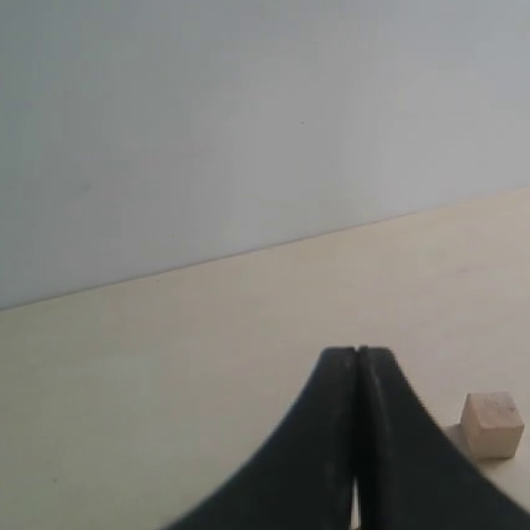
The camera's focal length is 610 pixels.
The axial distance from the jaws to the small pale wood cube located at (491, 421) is 12.4 inches.
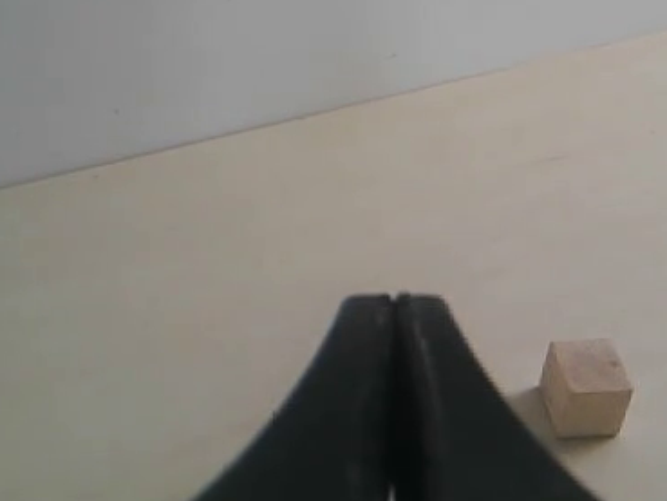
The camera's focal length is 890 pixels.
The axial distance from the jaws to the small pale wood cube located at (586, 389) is 12.4 inches.
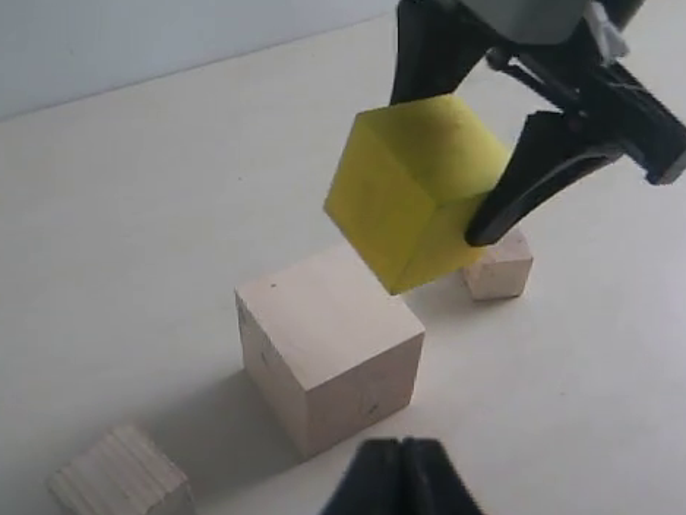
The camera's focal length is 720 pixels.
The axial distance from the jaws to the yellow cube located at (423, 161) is 7.2 inches.
